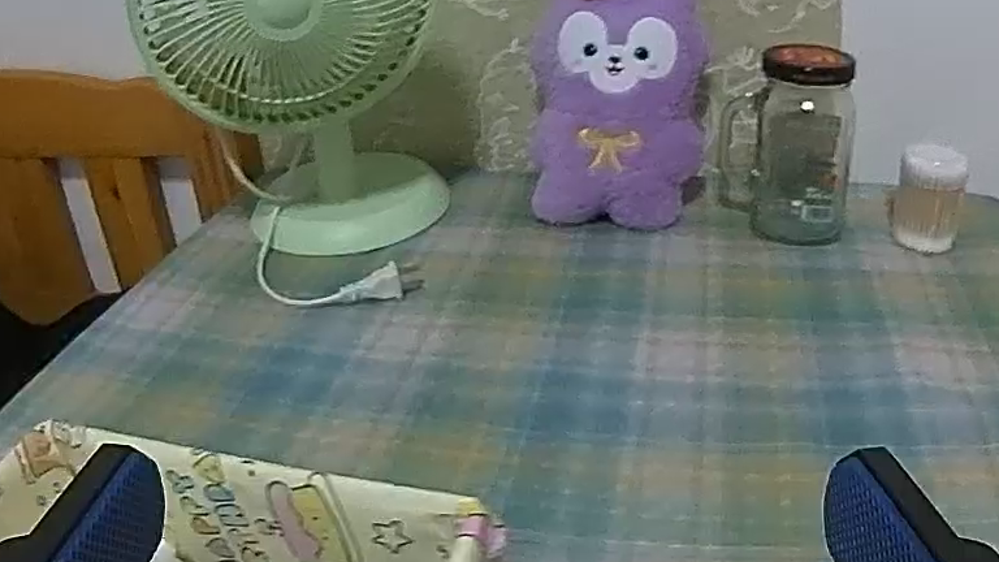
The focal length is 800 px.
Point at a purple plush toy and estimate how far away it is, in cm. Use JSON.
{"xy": [617, 60], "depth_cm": 59.3}
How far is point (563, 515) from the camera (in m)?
0.37
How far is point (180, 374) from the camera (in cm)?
48.9
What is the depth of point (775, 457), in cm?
38.5
